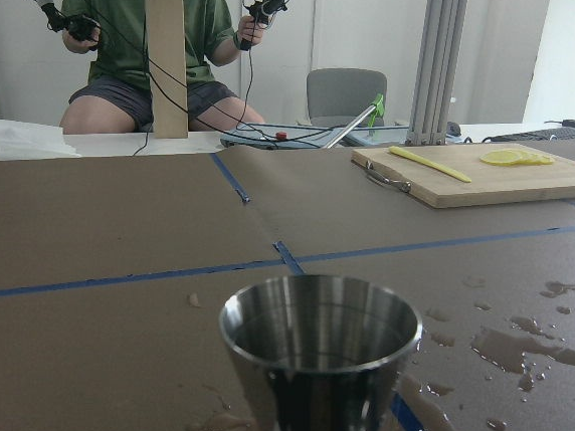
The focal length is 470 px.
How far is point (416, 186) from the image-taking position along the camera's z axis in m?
0.589

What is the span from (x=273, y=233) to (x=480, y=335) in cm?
21.6

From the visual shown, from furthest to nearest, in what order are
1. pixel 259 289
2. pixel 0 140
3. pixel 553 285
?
pixel 0 140 > pixel 553 285 > pixel 259 289

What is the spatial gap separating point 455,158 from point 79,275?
1.865 ft

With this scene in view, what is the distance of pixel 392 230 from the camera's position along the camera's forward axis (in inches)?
19.23

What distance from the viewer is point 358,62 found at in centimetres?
281.0

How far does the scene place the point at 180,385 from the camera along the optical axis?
0.263m

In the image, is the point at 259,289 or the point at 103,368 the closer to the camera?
the point at 259,289

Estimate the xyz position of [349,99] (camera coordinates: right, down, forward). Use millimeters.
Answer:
(325, -609, 2475)

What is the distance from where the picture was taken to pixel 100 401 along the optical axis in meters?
0.249

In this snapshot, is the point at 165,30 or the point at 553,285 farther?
the point at 165,30

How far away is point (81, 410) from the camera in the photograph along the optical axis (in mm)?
242

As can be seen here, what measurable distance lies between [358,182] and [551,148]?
0.497 m

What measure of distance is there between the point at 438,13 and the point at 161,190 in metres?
0.544

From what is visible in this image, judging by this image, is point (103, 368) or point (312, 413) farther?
point (103, 368)

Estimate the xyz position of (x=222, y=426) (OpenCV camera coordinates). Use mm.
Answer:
(-33, 108, 236)

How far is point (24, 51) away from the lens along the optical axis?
2.223 meters

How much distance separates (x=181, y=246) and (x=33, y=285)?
12.6 cm

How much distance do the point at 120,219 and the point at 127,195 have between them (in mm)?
78

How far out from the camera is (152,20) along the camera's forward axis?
1207 millimetres

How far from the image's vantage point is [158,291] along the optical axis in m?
0.356

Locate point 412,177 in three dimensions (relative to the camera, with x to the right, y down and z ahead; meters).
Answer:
(0.163, -0.050, 0.614)

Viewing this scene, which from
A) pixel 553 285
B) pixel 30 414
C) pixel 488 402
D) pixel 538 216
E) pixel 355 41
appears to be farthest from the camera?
pixel 355 41
